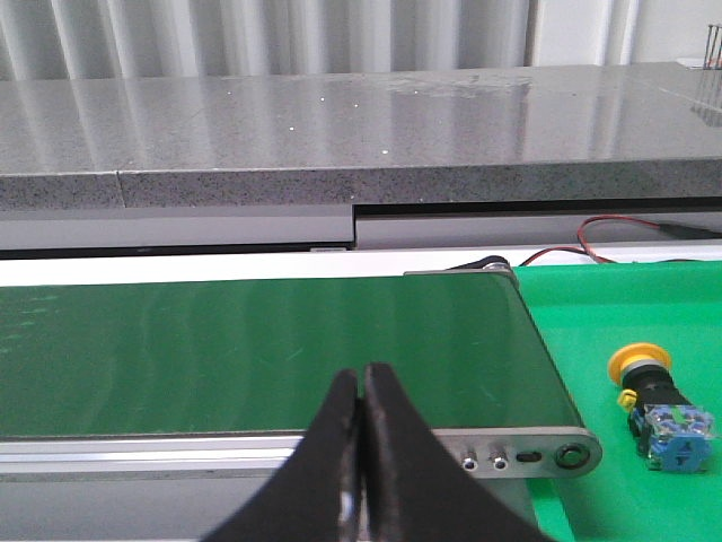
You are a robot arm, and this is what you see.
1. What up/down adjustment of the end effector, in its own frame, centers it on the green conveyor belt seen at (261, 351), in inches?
Down: 3.6 in.
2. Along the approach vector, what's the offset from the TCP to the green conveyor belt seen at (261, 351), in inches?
Approx. 7.2 in.
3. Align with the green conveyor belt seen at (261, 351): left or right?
Left.
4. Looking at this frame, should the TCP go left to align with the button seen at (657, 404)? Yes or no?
No.
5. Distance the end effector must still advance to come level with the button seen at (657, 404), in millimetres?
Approx. 174 mm.
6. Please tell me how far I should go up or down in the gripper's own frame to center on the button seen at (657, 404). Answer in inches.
Down: 4.7 in.
